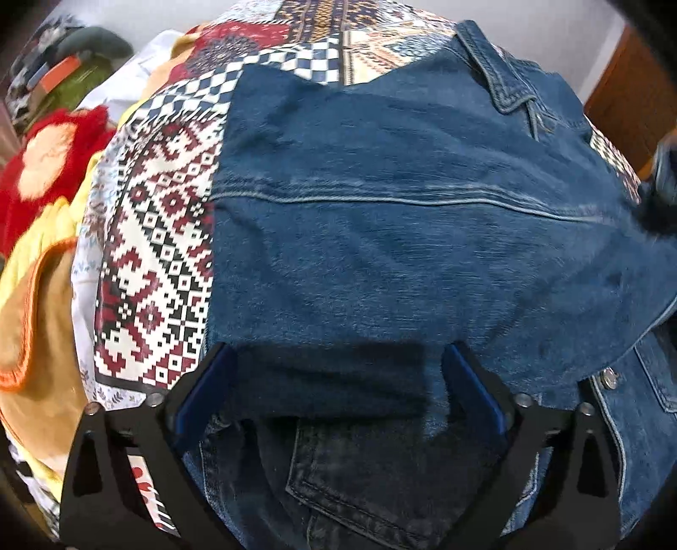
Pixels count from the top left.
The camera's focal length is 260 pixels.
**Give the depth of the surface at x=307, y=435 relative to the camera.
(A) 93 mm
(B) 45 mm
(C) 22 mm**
A

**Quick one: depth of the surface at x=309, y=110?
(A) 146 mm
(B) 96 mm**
A

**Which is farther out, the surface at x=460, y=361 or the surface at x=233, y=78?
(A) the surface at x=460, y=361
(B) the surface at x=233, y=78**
B

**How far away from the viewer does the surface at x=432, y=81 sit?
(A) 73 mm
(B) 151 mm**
B

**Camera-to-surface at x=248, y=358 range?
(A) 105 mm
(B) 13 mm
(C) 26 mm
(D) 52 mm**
A

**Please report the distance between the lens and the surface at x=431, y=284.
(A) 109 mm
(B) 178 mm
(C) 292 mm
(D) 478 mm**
A

